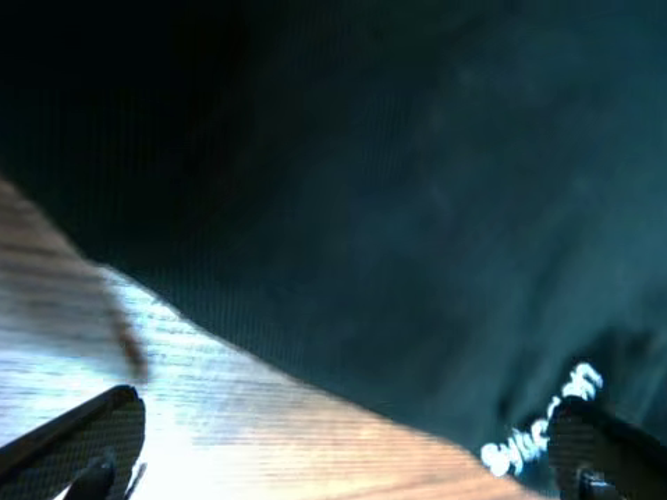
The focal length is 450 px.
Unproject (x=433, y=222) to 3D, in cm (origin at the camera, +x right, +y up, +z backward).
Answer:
(2.2, 0.6, -9.7)

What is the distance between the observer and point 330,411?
0.408 ft

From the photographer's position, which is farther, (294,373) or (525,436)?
(525,436)

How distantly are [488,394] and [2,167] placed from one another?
0.134 meters

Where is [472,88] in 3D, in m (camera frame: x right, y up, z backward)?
(0.026, 0.030, -0.082)

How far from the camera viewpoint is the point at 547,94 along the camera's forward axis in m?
0.087

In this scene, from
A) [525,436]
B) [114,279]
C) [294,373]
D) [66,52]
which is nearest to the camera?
[66,52]

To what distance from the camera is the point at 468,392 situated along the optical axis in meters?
0.136

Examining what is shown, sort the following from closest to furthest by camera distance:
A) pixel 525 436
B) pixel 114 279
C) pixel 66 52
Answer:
pixel 66 52, pixel 114 279, pixel 525 436

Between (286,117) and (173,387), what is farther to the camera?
(173,387)

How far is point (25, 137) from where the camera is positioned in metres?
0.068

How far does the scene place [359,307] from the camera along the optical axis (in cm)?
10.5

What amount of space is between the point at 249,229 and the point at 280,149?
0.054ft

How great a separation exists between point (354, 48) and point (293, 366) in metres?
0.073

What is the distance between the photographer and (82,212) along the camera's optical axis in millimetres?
76

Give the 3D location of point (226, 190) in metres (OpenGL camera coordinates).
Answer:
(-0.019, 0.011, -0.080)

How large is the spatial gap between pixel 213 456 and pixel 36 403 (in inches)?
1.82

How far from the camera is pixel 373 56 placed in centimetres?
7.4

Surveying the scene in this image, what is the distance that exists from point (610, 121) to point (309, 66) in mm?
67

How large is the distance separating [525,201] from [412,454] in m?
0.094

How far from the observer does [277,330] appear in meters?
0.102

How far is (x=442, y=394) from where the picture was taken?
134 millimetres
